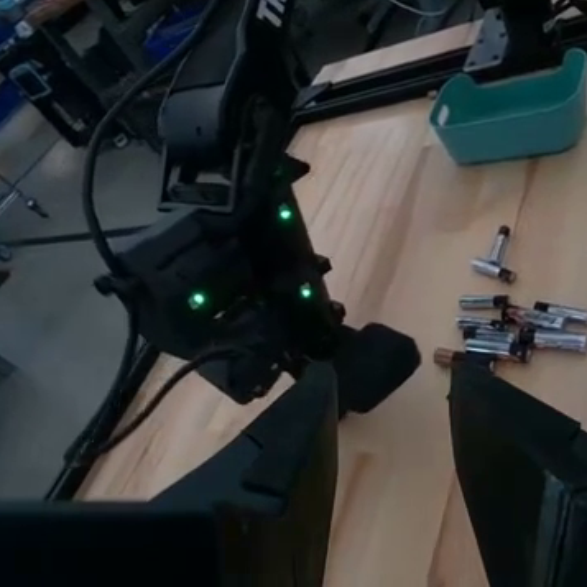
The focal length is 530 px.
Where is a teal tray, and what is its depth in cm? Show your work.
Pixel: (507, 119)
Edges: (435, 129), (584, 96)
Size in the image = sqrt((584 - 435)^2 + (129 - 96)^2) = 153 px
True size ≈ 14.3 cm
Distance = focal length * true size / size in the image = 530 * 14.3 / 153 = 49.5 cm
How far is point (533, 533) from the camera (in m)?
0.07
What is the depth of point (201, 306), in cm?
29.7
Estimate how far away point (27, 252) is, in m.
3.50
